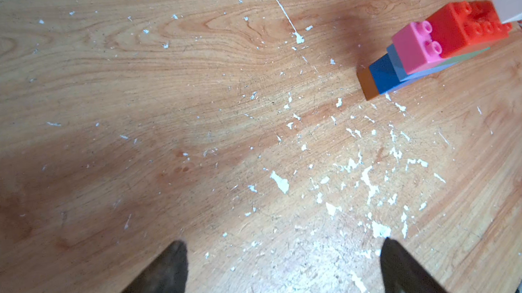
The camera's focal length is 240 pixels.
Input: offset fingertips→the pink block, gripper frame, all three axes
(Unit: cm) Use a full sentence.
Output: The fingertips will meet the pink block after a gripper-frame move of 10.3 centimeters to the right, 4.6 centimeters up and 11.8 centimeters forward.
